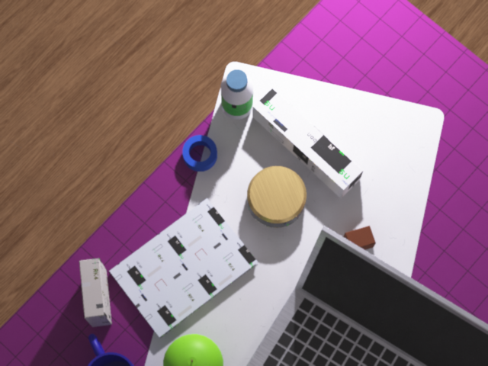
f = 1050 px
<question>Jaw opening for the roll of tape?</question>
<answer>0.05 m</answer>
<question>Jaw opening for the book?</question>
<answer>0.12 m</answer>
<question>Jaw opening for the can?</question>
<answer>0.08 m</answer>
<question>How long is the book, measured along its longest visible side?</question>
<answer>0.17 m</answer>
